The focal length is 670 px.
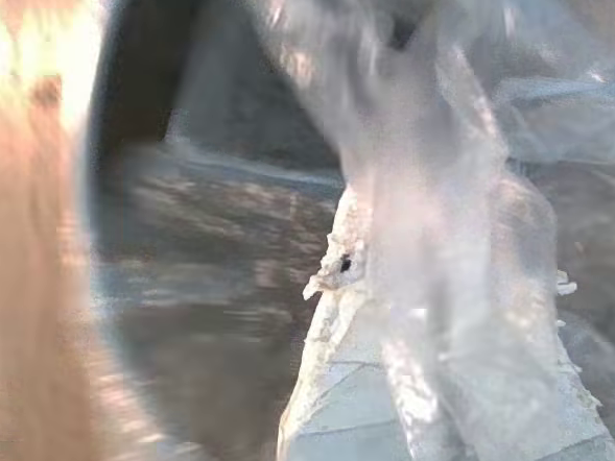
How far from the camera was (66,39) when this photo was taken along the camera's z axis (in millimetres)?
523

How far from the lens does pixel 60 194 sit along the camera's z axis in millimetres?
567

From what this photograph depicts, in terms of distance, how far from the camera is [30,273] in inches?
23.89

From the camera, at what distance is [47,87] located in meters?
0.544

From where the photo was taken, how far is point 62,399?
631 millimetres

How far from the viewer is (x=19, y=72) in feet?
1.816

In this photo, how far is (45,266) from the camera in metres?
0.596

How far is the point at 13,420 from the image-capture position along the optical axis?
2.197 feet

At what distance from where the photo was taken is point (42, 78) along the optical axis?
54.4 centimetres
